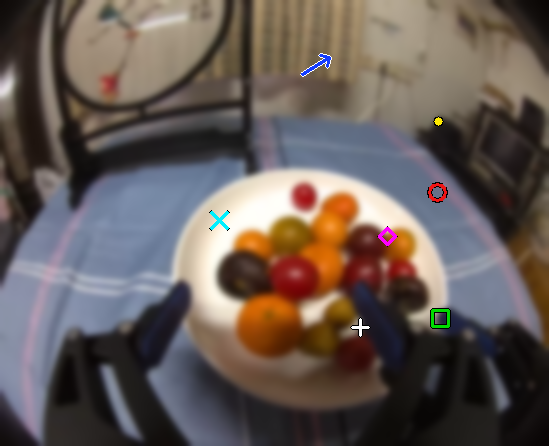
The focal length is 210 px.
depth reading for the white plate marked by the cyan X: 21.6 cm
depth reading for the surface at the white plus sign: 15.1 cm
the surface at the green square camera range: 10.1 cm
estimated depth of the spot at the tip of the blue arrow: 63.6 cm
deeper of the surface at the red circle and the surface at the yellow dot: the surface at the yellow dot
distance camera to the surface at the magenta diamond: 19.0 cm
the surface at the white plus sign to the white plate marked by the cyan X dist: 16.9 cm
